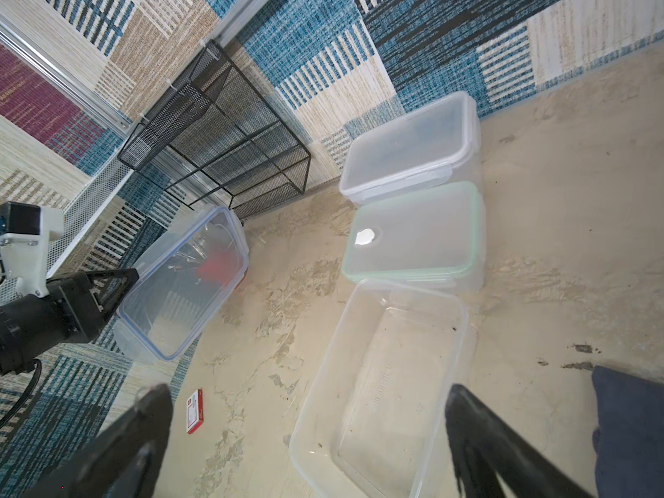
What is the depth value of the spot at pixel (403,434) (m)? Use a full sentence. The range from the camera to the spot at pixel (403,434) is 0.365 metres.
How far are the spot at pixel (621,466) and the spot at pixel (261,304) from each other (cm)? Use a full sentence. The estimated distance from the spot at pixel (261,304) to the spot at pixel (621,466) is 58.3 centimetres.
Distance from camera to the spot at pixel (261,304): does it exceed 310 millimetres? yes
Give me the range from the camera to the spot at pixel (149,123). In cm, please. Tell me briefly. The spot at pixel (149,123) sits 63.8 centimetres from the camera.
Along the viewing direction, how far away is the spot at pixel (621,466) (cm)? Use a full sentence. The distance from the camera to the spot at pixel (621,466) is 24.2 centimetres.
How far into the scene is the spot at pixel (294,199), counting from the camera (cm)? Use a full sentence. The camera sees the spot at pixel (294,199) at a depth of 86.1 centimetres.
